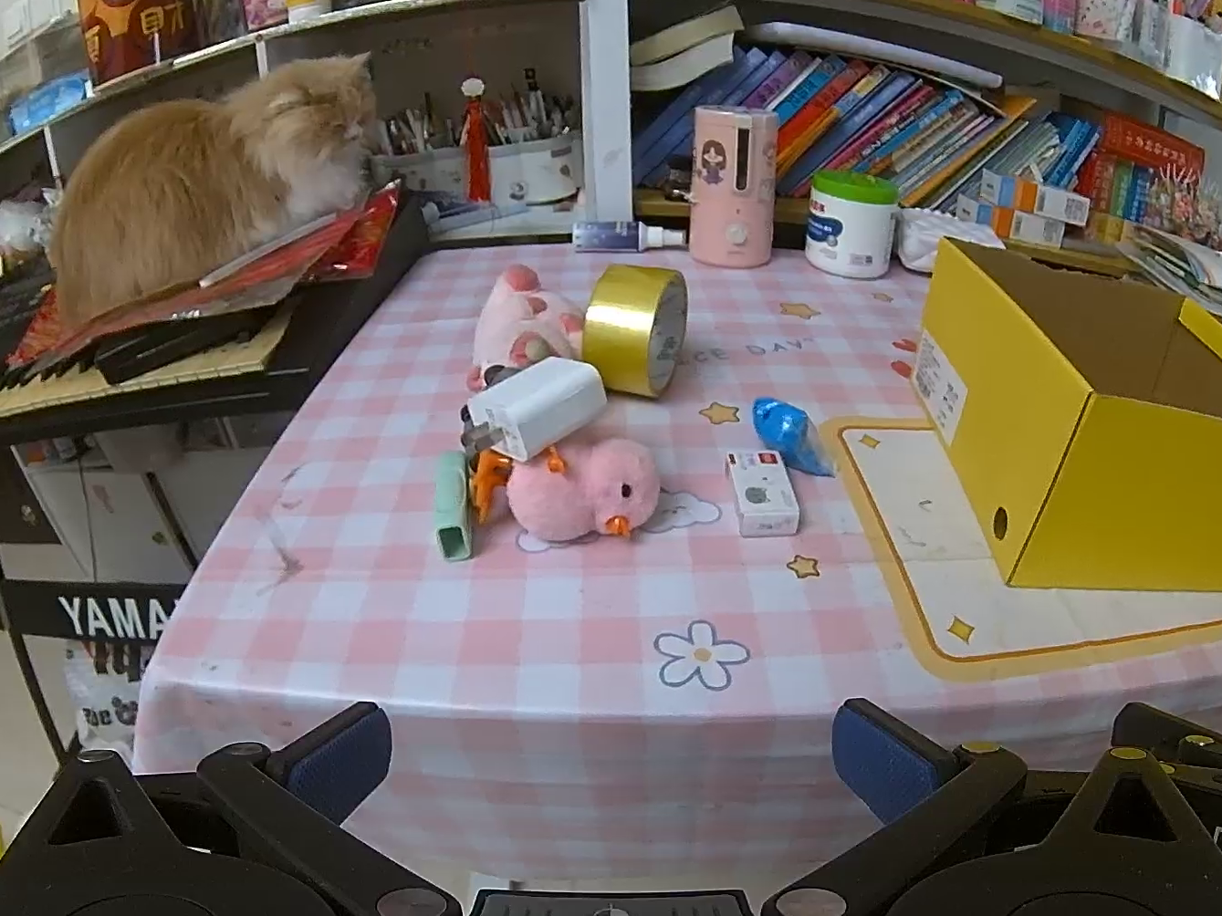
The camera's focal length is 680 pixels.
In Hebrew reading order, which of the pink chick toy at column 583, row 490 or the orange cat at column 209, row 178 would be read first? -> the pink chick toy
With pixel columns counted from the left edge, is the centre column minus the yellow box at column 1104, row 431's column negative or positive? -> negative
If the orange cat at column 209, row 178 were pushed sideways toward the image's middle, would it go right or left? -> right
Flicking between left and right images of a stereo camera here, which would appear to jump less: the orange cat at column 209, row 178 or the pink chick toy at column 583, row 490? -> the orange cat
